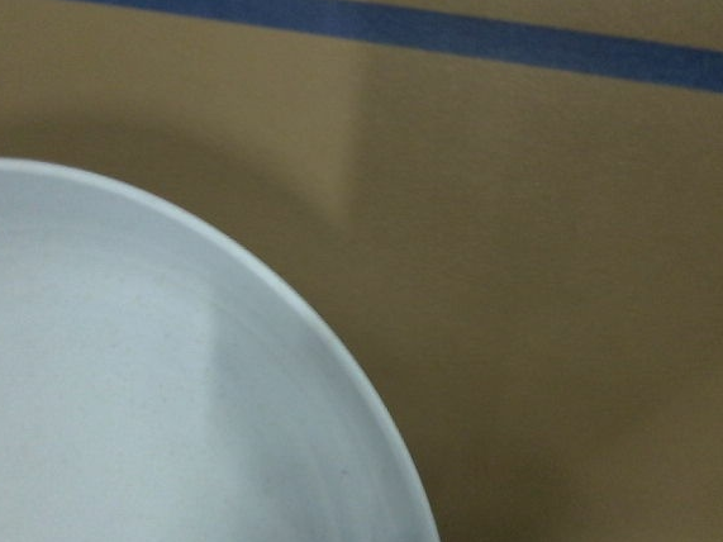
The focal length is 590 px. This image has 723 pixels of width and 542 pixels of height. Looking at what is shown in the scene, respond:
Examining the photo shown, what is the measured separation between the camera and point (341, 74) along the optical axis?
157 millimetres

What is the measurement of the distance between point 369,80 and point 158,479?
125 mm

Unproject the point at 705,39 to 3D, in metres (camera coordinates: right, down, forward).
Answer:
(0.087, -0.058, 0.146)

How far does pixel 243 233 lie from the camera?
16.5 centimetres

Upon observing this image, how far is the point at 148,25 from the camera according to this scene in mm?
162

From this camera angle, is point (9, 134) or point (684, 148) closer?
point (684, 148)

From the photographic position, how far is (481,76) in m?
0.153

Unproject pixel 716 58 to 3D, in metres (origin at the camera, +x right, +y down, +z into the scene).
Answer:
(0.089, -0.053, 0.146)

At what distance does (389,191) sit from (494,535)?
101 mm

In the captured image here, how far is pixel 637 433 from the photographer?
15.7 centimetres

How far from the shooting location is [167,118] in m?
0.164

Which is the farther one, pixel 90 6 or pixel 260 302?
pixel 90 6

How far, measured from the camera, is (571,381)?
0.157m

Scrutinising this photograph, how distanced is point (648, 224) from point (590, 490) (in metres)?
0.074

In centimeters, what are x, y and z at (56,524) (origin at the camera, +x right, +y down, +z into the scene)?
(-8.8, 7.3, 16.7)

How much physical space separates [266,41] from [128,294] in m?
0.077

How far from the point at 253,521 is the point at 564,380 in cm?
9.4

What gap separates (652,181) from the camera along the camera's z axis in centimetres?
15.1

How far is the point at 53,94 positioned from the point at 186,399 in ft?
0.308

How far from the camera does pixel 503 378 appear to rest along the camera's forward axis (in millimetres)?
160
